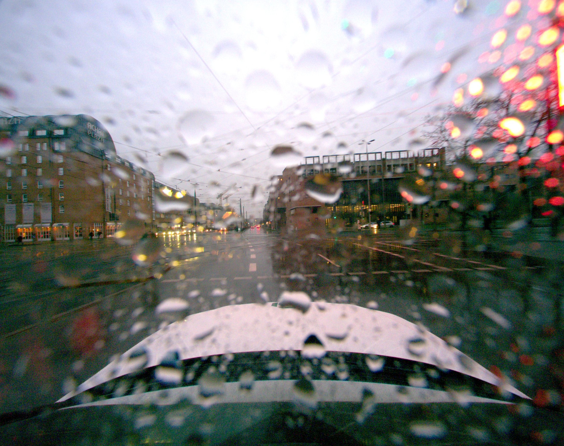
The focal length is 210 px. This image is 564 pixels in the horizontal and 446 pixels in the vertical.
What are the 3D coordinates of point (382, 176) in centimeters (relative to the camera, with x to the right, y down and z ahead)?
(2597, -1199, 5686)

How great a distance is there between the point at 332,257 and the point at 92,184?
6184cm

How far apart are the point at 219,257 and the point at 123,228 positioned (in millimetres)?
64486

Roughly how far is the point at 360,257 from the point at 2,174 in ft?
251

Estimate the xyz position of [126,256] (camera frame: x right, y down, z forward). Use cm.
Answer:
(-1004, 215, 1328)

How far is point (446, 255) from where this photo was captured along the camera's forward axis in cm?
933

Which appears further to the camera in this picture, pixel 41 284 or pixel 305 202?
pixel 305 202

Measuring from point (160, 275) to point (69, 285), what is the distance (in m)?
2.30

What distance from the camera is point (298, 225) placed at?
59.2 meters

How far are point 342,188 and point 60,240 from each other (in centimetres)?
6666

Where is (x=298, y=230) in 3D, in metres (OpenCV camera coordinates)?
(3.50, 2.44, 59.21)

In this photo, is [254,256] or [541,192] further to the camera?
[541,192]

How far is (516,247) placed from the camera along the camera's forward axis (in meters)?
11.2

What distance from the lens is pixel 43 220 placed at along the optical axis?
41.8m

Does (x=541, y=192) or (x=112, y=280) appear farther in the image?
(x=541, y=192)

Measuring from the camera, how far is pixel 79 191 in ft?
152

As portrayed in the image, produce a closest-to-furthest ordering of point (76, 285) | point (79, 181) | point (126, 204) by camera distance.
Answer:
point (76, 285) → point (79, 181) → point (126, 204)

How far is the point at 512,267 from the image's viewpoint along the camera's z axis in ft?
22.5

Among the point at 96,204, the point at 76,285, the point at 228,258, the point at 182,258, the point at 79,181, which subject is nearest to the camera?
the point at 76,285

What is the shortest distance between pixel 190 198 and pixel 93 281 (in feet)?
66.0

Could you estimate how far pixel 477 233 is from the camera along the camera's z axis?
1906 centimetres

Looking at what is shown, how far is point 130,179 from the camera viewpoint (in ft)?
208

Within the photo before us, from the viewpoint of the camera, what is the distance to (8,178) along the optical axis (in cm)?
4647
